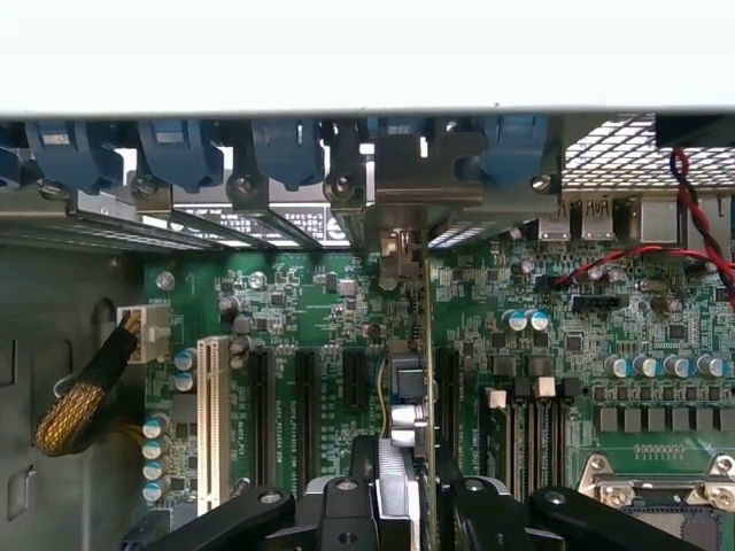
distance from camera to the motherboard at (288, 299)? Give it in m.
Approx. 0.202m.
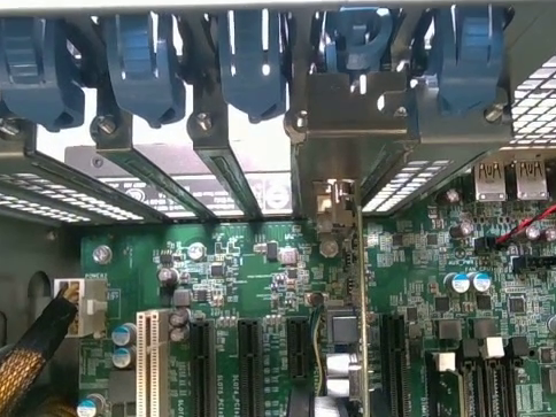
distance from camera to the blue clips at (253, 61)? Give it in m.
Approx. 0.083m.
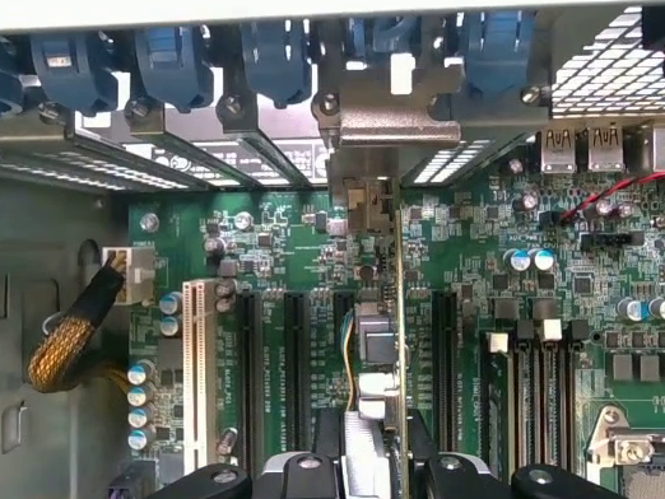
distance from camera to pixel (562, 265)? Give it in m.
Approx. 0.206m.
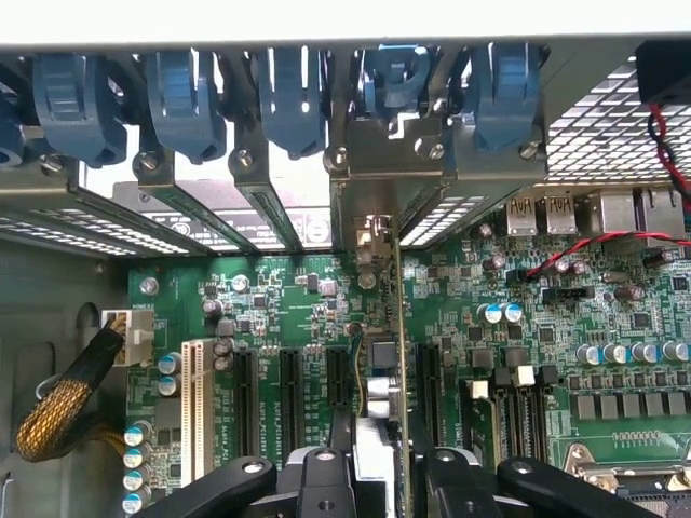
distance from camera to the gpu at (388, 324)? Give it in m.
Approx. 0.195m.
